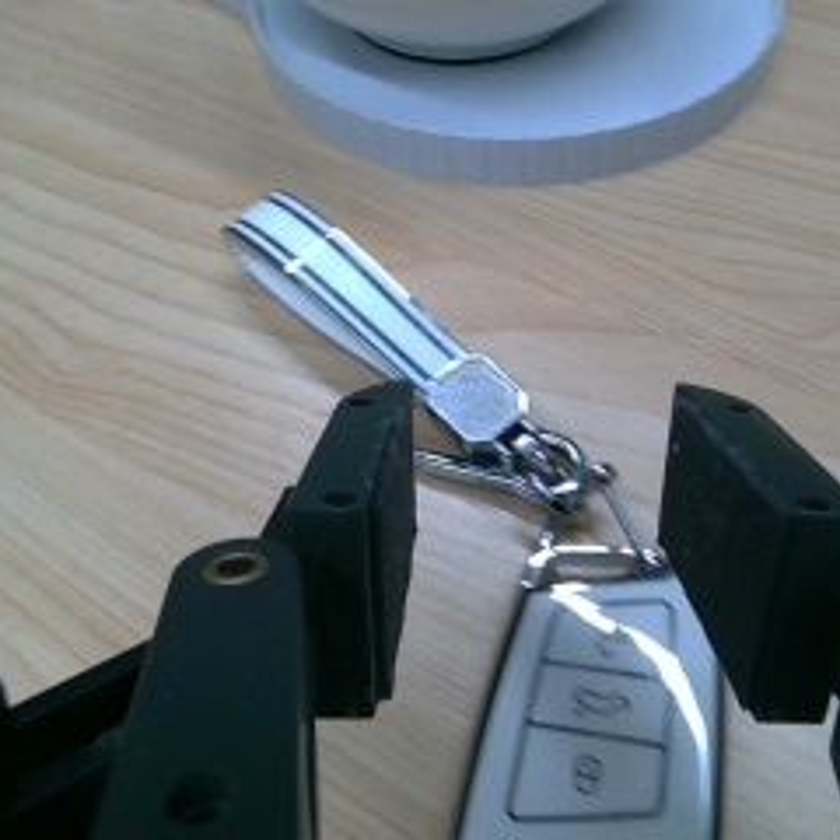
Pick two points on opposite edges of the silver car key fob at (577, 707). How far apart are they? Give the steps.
Real size ≈ 3.6 cm
Edge pixels: (491, 707), (719, 707)
Size in pixels = 719 - 491 = 228 px
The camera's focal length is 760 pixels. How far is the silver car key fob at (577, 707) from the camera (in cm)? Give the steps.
Distance = focal length × real size / size in pixels = 760 × 3.6 / 228 = 12.0 cm
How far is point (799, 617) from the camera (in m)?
0.076
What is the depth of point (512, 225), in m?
0.202
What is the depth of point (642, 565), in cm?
13.6
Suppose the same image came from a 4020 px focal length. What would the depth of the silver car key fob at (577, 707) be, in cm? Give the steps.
Distance = focal length × real size / size in pixels = 4020 × 3.6 / 228 = 63.5 cm
